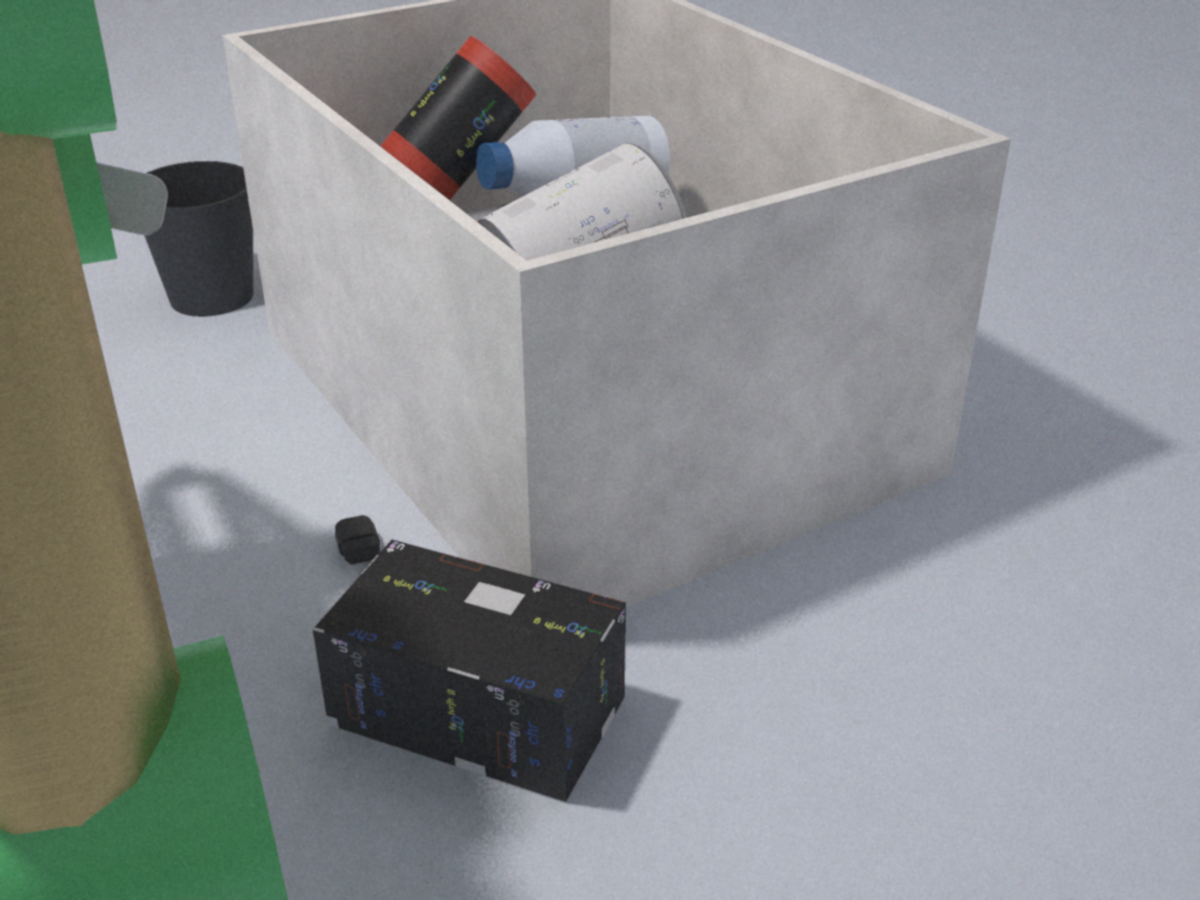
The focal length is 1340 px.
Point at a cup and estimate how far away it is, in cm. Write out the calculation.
Location: (205, 238)
Edges: (199, 161), (199, 316)
Apparent size = 316 - 161 = 155 px
Actual size ≈ 12.1 cm
Depth = focal length * actual size / apparent size = 1340 * 12.1 / 155 = 104.6 cm
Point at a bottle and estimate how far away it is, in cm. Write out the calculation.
Location: (459, 117)
Edges: (426, 89), (490, 142)
Apparent size = sqrt((490 - 426)^2 + (142 - 89)^2) = 83 px
Actual size ≈ 5.4 cm
Depth = focal length * actual size / apparent size = 1340 * 5.4 / 83 = 87.2 cm
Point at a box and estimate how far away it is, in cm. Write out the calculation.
Location: (474, 666)
Edges: (325, 614), (617, 709)
Apparent size = sqrt((617 - 325)^2 + (709 - 614)^2) = 307 px
Actual size ≈ 14.9 cm
Depth = focal length * actual size / apparent size = 1340 * 14.9 / 307 = 65.0 cm
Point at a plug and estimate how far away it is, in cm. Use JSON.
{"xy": [357, 539], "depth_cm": 76.5}
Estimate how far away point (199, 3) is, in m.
1.700
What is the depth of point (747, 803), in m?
0.622
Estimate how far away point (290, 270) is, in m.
0.896
